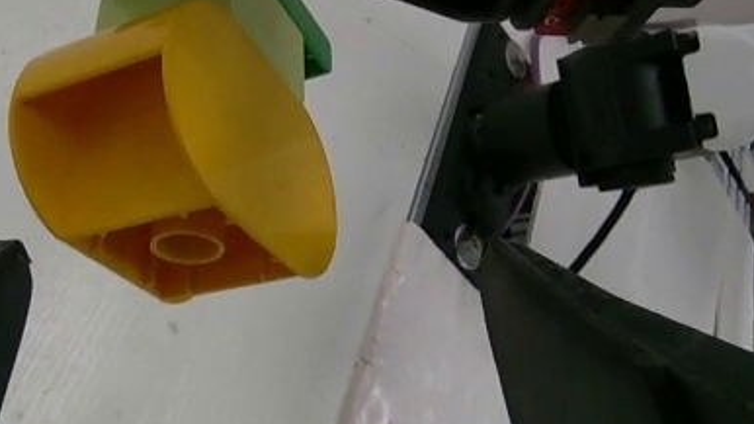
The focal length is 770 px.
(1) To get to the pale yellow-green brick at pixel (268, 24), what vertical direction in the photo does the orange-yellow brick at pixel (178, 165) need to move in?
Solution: Up
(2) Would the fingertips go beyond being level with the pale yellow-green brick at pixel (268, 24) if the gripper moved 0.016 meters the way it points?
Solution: No
